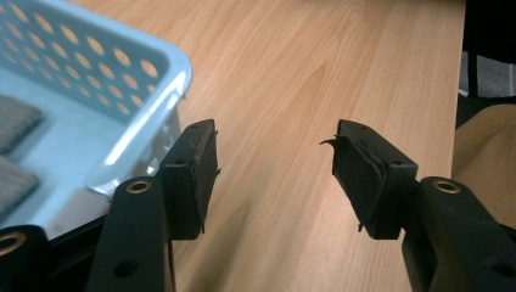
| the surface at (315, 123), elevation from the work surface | 0 inches |
